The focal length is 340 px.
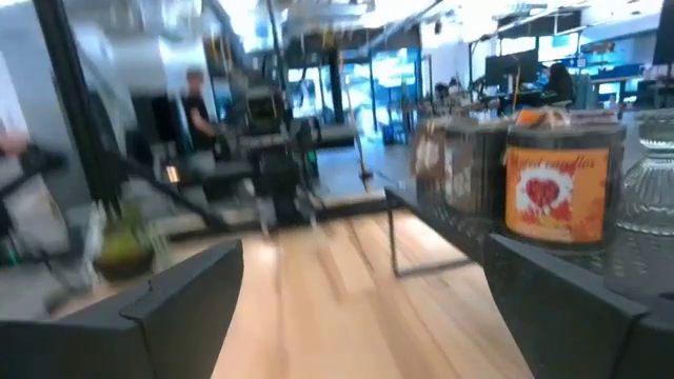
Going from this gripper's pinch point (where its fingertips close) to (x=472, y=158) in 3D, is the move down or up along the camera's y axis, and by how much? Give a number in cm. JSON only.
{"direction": "up", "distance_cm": 4.9}

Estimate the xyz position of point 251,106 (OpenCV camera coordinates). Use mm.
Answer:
(-142, -144, 584)

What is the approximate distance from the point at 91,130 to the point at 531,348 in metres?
0.782

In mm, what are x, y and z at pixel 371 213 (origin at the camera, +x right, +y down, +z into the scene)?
(87, 51, 803)

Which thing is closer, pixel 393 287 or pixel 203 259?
pixel 203 259

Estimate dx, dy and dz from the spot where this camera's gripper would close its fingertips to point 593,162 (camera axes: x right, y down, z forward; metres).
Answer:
(0.163, -0.038, 0.118)

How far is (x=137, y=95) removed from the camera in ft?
12.135

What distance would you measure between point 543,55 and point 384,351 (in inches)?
199.40

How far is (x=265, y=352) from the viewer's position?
1.255 feet

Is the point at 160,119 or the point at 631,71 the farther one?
the point at 631,71

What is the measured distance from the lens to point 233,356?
1.249ft

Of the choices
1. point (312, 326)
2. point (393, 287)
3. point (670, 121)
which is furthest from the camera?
point (393, 287)

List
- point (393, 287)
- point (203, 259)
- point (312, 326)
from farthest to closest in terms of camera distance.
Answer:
point (393, 287), point (312, 326), point (203, 259)

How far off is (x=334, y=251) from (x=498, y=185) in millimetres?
359

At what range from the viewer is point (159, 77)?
12.128 feet

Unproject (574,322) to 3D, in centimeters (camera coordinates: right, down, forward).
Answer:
(5.1, 2.8, 7.2)

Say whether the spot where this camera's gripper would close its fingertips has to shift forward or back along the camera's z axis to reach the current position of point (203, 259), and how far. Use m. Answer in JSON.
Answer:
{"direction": "back", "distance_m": 0.023}

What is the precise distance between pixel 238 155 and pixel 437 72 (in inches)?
173.27

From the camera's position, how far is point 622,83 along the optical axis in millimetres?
4006

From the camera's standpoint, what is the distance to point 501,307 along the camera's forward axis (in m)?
0.097

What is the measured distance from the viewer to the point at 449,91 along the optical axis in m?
4.429

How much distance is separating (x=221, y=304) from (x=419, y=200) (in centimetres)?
35.1

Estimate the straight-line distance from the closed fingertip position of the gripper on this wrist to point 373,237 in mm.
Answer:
566

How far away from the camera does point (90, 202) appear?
68.1 centimetres

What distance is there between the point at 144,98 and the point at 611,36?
554.9 centimetres

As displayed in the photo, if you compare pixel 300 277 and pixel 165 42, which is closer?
pixel 300 277

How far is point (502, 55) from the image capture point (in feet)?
13.927
